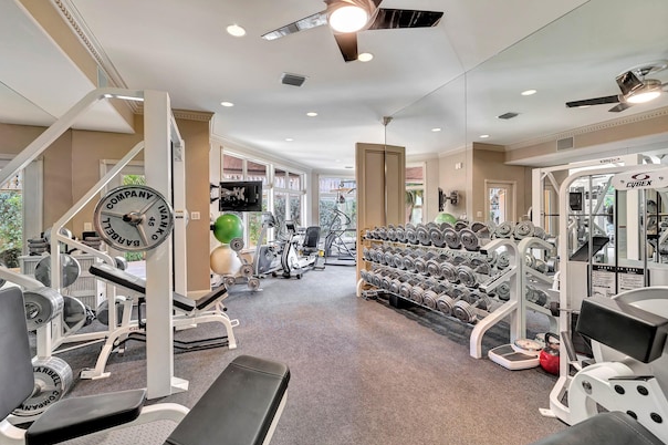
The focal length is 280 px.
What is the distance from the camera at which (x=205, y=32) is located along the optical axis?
244 centimetres

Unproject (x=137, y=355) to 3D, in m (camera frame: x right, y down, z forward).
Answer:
(-1.82, 1.23, 2.65)

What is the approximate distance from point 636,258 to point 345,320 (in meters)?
2.89

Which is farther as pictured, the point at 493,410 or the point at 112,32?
the point at 112,32

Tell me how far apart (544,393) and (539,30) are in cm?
292

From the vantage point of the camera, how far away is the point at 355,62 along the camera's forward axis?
2.99m

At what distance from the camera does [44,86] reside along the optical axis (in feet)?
8.59

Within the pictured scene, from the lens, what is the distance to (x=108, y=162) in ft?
13.6

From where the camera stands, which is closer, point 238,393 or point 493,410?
point 238,393

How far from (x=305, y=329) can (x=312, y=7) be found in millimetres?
3060

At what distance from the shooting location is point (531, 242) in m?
2.57

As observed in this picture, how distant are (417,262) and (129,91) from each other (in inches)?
121

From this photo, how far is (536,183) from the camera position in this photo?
9.95 feet

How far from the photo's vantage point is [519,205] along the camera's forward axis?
10.8 ft

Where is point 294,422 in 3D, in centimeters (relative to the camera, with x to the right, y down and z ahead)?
(-24, 122, 175)

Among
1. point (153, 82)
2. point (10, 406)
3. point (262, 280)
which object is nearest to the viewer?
point (10, 406)

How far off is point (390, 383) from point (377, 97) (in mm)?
3402

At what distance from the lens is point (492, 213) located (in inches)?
139

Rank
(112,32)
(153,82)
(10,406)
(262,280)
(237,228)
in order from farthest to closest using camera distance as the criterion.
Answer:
1. (262,280)
2. (237,228)
3. (153,82)
4. (112,32)
5. (10,406)

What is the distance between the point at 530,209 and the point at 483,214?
546 millimetres

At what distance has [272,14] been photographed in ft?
7.37

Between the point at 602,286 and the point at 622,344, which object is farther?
the point at 602,286

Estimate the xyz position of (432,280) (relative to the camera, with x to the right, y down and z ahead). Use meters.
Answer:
(1.11, 0.65, 3.17)
